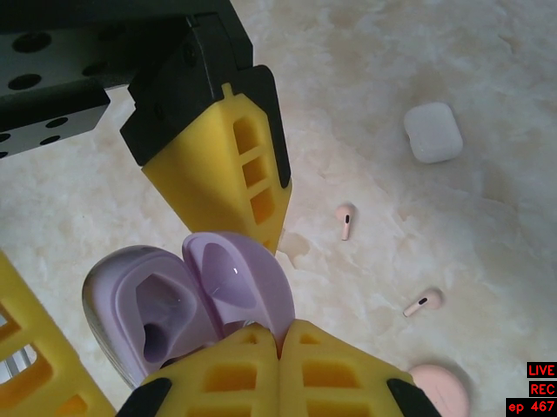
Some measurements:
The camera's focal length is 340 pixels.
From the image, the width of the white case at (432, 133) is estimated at 4.5 cm.
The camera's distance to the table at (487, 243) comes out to 30.1 cm.
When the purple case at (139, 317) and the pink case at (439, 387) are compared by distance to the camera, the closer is the purple case.
